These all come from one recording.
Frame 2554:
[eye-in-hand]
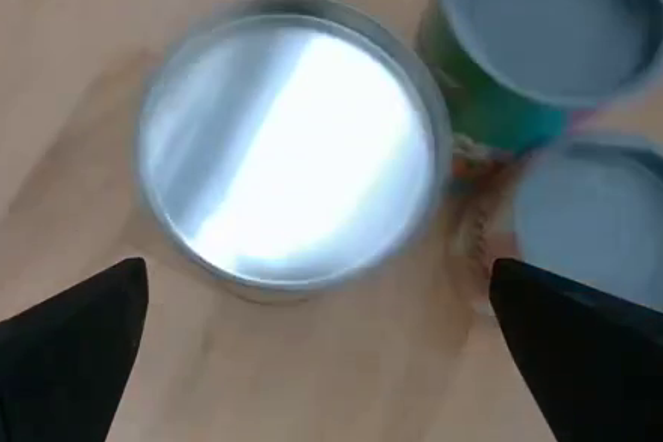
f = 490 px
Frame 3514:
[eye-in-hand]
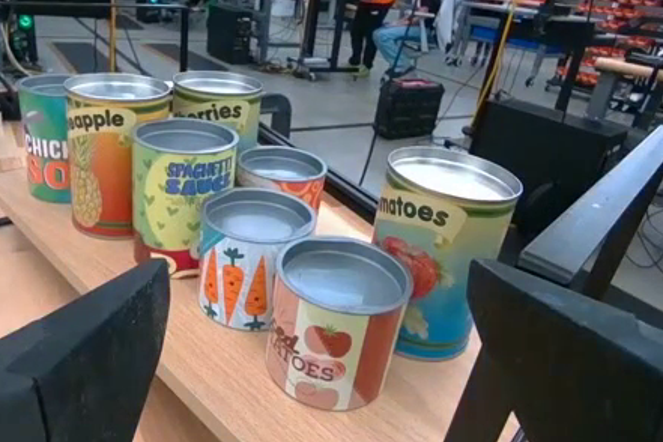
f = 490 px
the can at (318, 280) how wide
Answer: 57 mm.
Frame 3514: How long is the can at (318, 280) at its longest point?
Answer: 82 mm.
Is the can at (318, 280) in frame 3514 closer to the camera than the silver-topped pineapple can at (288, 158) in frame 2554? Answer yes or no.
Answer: No.
